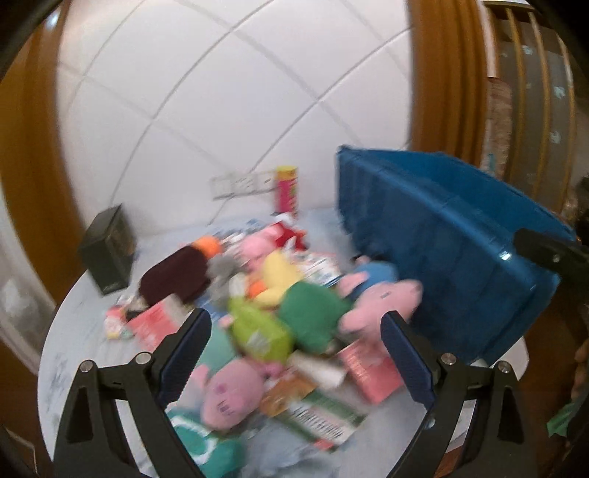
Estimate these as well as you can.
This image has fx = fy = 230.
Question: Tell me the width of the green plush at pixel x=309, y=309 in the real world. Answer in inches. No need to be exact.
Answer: Roughly 4 in

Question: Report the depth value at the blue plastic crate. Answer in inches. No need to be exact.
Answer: Roughly 11 in

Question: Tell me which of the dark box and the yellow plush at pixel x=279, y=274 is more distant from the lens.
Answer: The dark box

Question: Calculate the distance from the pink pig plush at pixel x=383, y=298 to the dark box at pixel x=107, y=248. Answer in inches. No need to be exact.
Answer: Roughly 26 in

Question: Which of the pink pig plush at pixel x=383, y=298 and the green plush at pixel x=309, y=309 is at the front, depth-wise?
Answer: The pink pig plush

